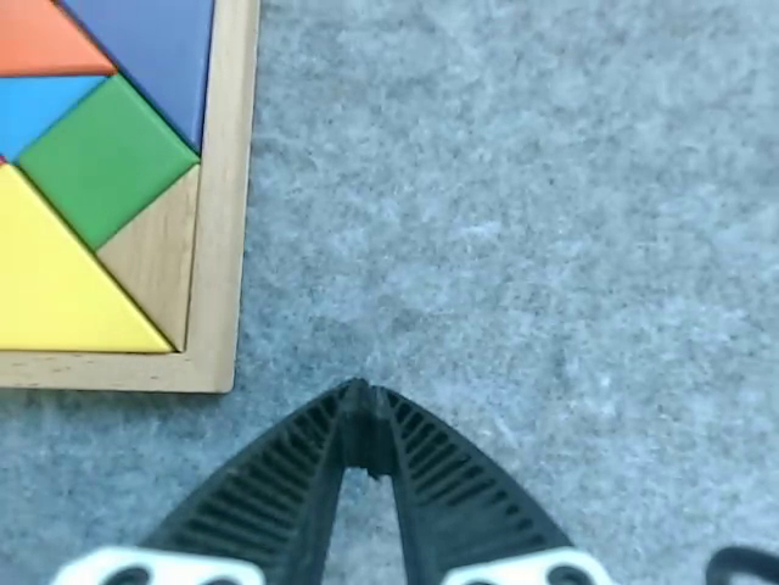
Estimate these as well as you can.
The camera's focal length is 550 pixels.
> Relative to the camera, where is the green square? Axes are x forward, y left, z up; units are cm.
(14.2, 7.5, 3.5)
